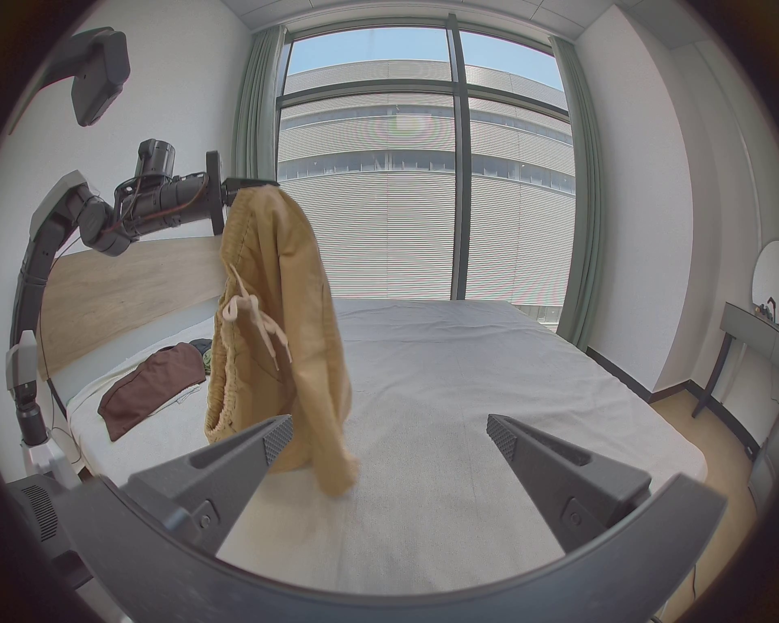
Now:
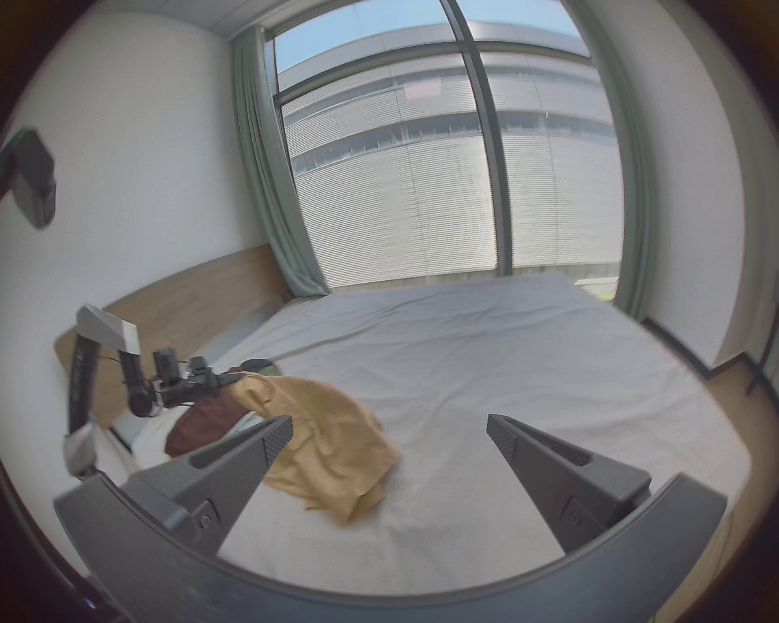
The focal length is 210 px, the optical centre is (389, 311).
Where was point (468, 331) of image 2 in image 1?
[416, 338]
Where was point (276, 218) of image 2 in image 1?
hidden
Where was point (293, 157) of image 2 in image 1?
[280, 162]
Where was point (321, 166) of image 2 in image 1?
[302, 177]
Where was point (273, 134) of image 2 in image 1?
[268, 134]
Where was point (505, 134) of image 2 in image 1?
[480, 178]
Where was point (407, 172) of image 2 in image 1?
[382, 196]
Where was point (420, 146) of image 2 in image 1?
[399, 176]
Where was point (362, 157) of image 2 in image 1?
[345, 175]
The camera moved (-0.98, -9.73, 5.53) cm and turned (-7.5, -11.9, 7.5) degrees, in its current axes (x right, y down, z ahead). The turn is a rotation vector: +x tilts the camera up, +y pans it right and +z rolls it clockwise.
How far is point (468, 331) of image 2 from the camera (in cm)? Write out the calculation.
Same point in image 1: (416, 338)
Lens distortion: small
Corrected for the turn = (416, 338) rotated by (7.5, 11.9, -7.5) degrees = (463, 304)
Shift in y = 304 - 331 = -27 px
Pixels from centre = 304 - 311 = -7 px
Depth = (focal length * move down - pixels from centre * move ahead) / shift = (210 * (-9.73) - (-7) * 5.53) / (-27) = (-2043.3 - (-38.71)) / (-27) = -2004.59 / (-27) = 74.2 cm
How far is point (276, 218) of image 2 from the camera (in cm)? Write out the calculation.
Same point in image 1: hidden, so can't triangulate
Depth by eye: about 127.4 cm
